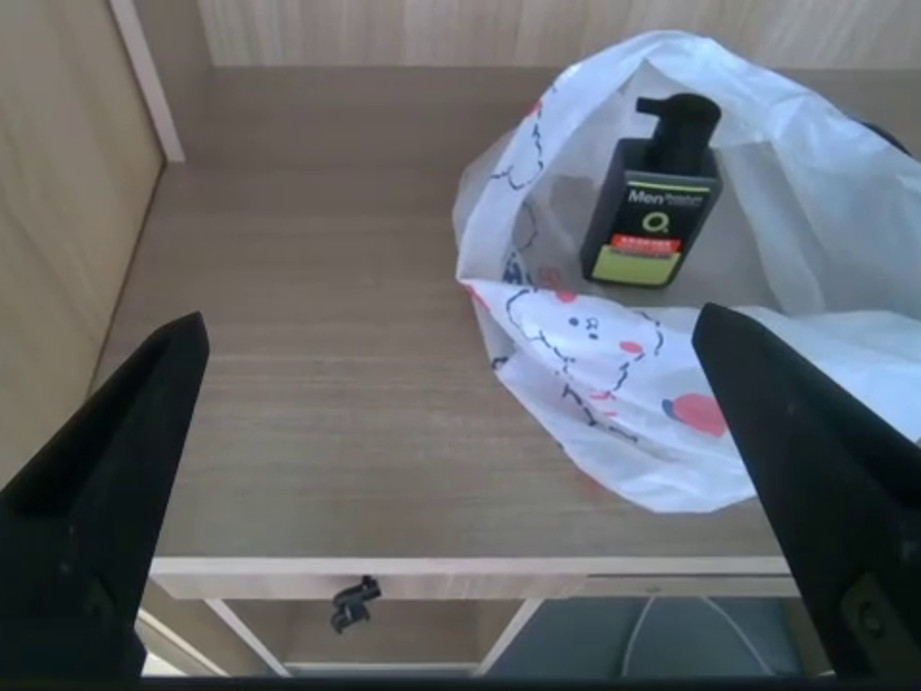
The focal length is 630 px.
Can u tell how long the bottle is At full length, the bottle measures close to 133 millimetres.
How much jaw opening does the bottle require? Side to side, the width of the bottle is about 66 millimetres.
